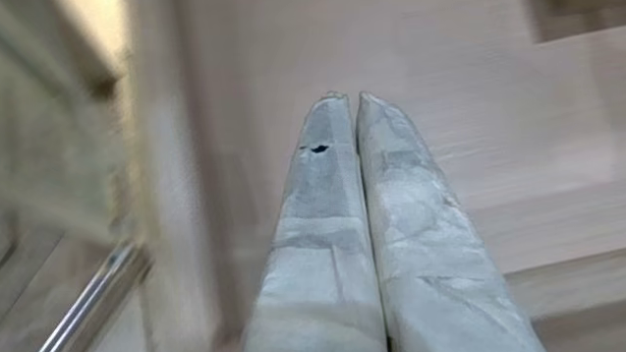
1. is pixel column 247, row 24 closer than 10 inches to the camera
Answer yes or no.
No.
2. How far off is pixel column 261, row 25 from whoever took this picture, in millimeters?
Approx. 428 millimeters.
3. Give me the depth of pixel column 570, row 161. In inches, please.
Approx. 16.0 inches.
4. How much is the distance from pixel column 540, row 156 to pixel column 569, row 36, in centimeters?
Approx. 8.5 centimeters.
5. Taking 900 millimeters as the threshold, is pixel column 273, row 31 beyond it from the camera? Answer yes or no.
No.
